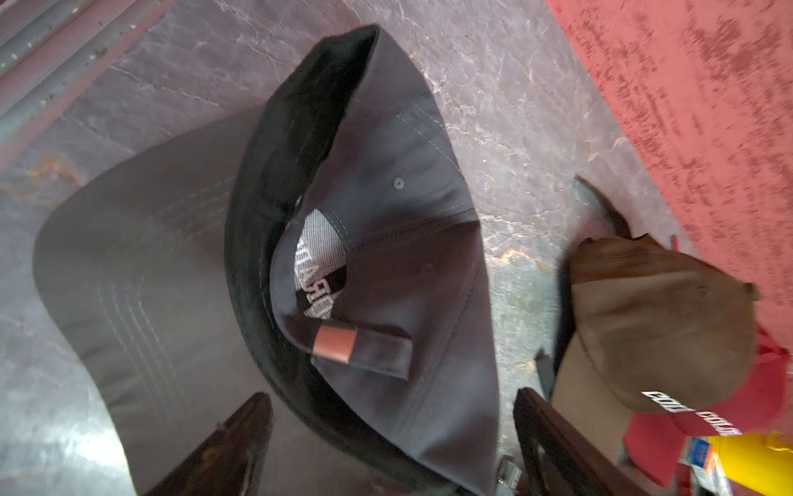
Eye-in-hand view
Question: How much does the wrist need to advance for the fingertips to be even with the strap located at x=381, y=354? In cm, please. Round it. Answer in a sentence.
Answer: To be level with the strap located at x=381, y=354, the gripper must still advance 4 centimetres.

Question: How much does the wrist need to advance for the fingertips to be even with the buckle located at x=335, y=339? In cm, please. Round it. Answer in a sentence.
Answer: To be level with the buckle located at x=335, y=339, the gripper must still advance 4 centimetres.

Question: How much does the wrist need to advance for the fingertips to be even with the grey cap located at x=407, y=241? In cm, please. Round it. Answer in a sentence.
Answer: To be level with the grey cap located at x=407, y=241, the gripper must still advance 10 centimetres.

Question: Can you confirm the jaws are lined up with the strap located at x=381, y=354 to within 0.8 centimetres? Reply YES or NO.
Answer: NO

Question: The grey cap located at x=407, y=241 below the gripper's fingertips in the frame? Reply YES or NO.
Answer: NO.

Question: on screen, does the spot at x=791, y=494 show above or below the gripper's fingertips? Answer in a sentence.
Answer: The spot at x=791, y=494 appears below the gripper's fingertips in the camera image.

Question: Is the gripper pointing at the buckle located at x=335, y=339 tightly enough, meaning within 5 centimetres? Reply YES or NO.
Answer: YES

